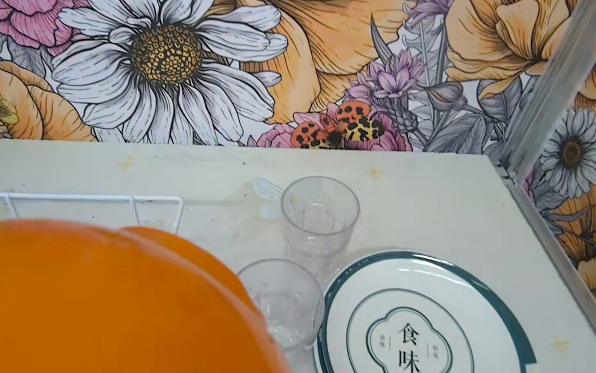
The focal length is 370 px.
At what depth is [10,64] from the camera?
531mm

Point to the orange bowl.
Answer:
(43, 361)

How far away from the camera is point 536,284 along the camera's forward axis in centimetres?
43.2

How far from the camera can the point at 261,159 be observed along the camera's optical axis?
576 millimetres

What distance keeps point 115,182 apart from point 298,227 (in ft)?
1.025

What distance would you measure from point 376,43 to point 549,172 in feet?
1.109

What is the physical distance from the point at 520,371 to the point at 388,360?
113mm

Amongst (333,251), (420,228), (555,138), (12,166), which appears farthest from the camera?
(555,138)

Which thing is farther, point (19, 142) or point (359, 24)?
point (19, 142)

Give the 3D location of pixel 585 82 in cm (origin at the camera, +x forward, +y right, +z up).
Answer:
(51.7, 40.4, 13.4)

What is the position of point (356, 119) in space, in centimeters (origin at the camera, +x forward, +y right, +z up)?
(60.0, 9.6, 9.9)

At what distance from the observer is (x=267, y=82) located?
1.828 ft

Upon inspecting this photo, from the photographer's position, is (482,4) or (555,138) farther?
(555,138)

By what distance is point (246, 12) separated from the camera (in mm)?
496

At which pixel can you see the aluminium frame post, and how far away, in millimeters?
(579, 34), 501 millimeters

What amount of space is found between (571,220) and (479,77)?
0.784 feet

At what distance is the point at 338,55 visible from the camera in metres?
0.534

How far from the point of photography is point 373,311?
0.359 meters

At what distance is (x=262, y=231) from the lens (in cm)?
46.9
